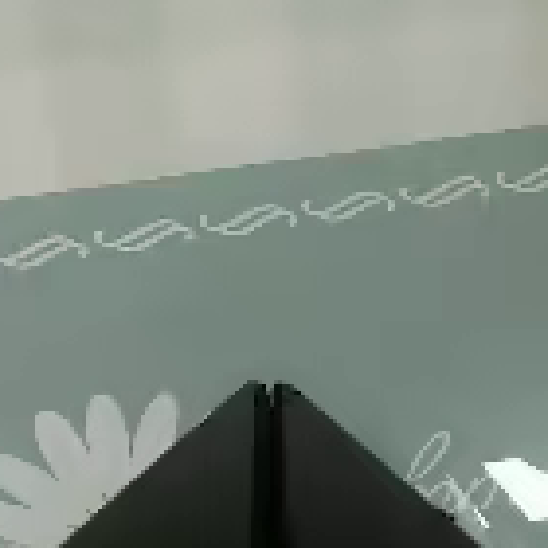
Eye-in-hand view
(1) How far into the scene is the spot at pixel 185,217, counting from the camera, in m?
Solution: ~0.312 meters
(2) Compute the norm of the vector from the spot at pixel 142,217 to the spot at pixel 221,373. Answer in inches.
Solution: ~2.4 inches
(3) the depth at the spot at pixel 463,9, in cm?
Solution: ~31.0 centimeters
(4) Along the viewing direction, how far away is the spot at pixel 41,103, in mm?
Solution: ~293 millimeters
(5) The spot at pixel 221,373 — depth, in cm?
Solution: ~32.9 centimeters
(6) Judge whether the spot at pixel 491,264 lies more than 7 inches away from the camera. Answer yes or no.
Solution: yes
